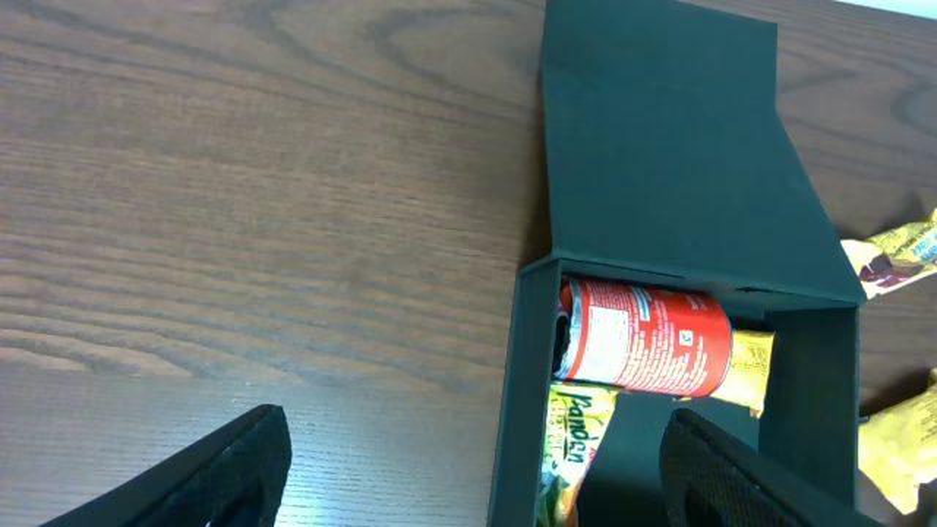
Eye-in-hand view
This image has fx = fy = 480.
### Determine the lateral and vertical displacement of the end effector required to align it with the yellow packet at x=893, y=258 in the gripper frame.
right 32.8 cm, down 8.5 cm

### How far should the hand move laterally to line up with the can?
right 10.0 cm

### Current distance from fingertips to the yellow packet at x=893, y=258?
42.7 cm

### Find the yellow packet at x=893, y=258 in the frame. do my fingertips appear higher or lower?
lower

